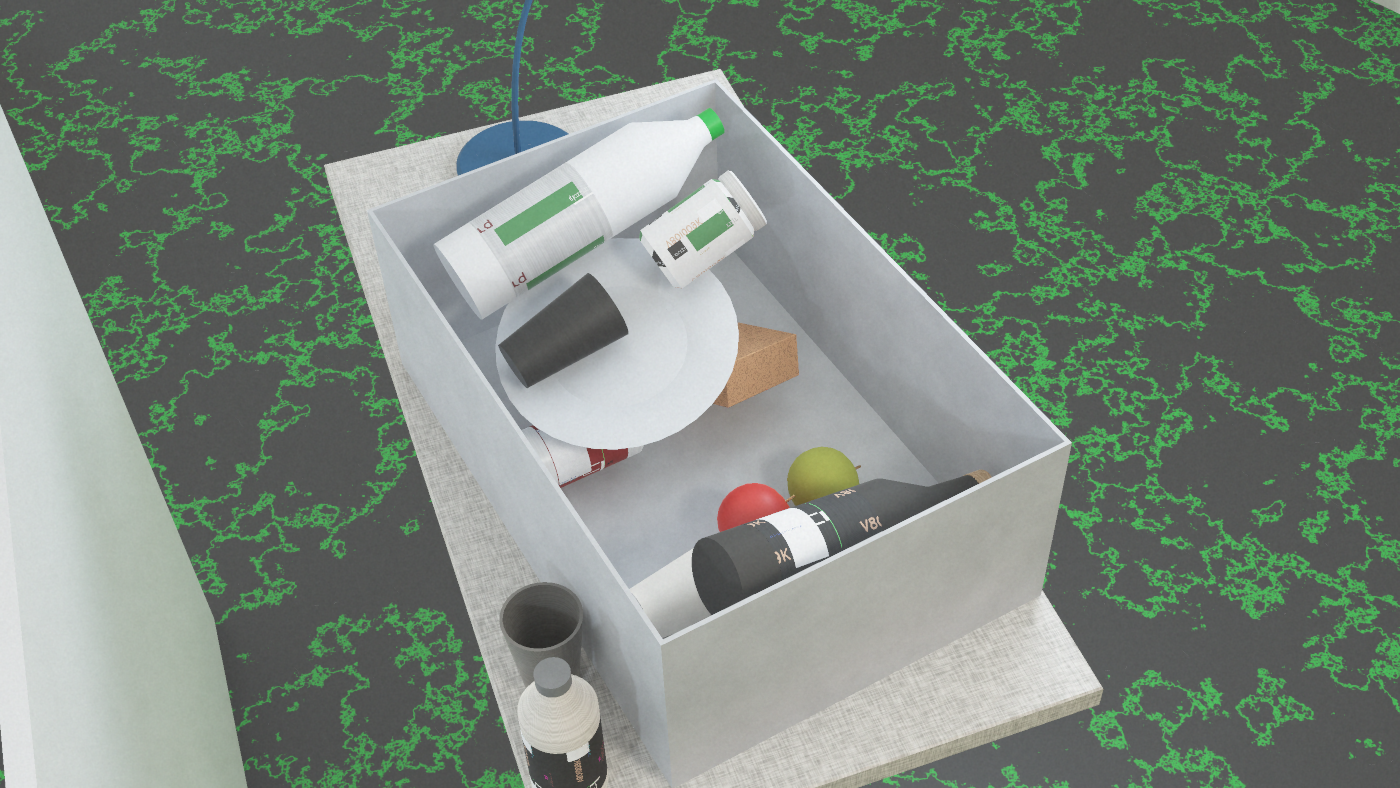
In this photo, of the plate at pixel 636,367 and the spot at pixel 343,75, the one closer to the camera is the plate at pixel 636,367.
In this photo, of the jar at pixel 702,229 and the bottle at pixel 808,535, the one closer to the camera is the bottle.
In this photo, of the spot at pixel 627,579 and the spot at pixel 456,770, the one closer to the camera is the spot at pixel 627,579.
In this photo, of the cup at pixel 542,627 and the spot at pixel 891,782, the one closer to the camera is the cup at pixel 542,627.
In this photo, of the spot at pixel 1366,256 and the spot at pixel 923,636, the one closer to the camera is the spot at pixel 923,636.
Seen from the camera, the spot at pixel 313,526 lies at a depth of 9 feet.
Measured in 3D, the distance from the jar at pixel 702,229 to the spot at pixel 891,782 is 3 feet.
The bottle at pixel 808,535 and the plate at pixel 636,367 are 1 foot apart.
